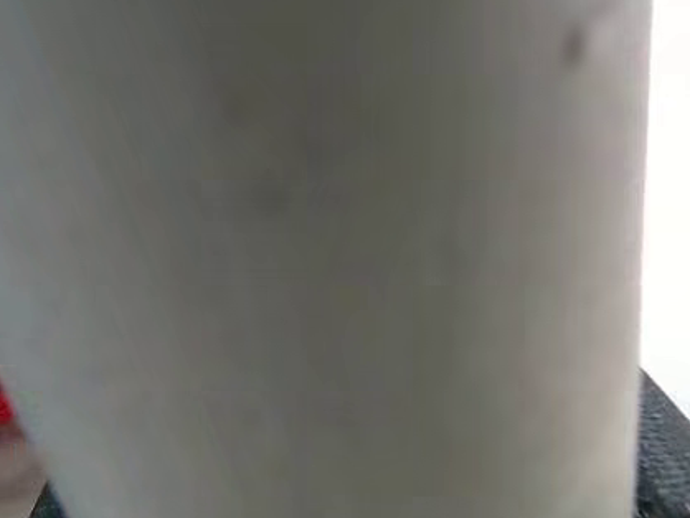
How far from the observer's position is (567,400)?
0.186ft

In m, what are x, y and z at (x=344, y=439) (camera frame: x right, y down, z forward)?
(0.000, 0.014, 0.052)

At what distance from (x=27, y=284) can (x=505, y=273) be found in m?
0.038

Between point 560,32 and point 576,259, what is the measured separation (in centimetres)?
1.8

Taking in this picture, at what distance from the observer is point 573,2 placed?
48 mm

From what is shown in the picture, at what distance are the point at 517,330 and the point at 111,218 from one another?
3.2 cm

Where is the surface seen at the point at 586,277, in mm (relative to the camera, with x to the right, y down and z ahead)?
(20, 2, 56)

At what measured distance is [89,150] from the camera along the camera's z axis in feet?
0.151

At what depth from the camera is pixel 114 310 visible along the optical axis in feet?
0.168

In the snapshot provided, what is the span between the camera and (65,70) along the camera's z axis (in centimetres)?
4.4

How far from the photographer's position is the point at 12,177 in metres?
0.049

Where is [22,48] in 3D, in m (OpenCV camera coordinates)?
(-0.022, -0.014, 0.044)

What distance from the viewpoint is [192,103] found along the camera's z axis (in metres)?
0.043

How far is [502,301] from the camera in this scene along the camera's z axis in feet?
0.166

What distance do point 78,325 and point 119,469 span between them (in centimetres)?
1.4

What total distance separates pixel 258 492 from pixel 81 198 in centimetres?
2.7

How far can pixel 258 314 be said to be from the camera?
49 millimetres

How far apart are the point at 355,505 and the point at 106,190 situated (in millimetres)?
32
